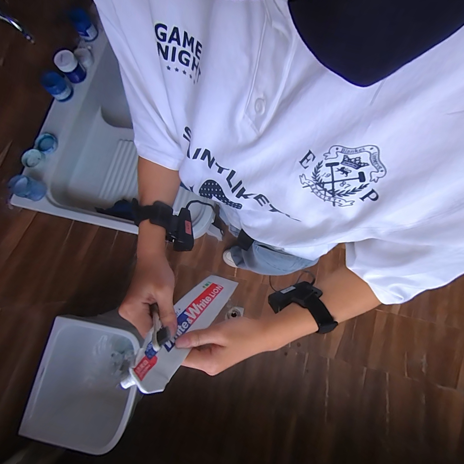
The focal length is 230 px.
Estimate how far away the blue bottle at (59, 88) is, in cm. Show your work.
Edge pixels: (43, 73), (70, 98)
Real size ≈ 10.8 cm
Size in pixels = √((70 - 43)² + (98 - 73)²) = 37 px
Distance from the camera = focal length × real size / size in pixels = 230 × 10.8 / 37 = 67.1 cm
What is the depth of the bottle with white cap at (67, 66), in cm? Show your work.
Edge pixels: (59, 50), (81, 82)
Real size ≈ 12.1 cm
Size in pixels = √((81 - 59)² + (82 - 50)²) = 39 px
Distance from the camera = focal length × real size / size in pixels = 230 × 12.1 / 39 = 71.4 cm
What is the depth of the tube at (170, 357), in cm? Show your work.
Edge pixels: (220, 276), (138, 389)
Real size ≈ 17.9 cm
Size in pixels = √((220 - 138)² + (389 - 276)²) = 140 px
Distance from the camera = focal length × real size / size in pixels = 230 × 17.9 / 140 = 29.4 cm
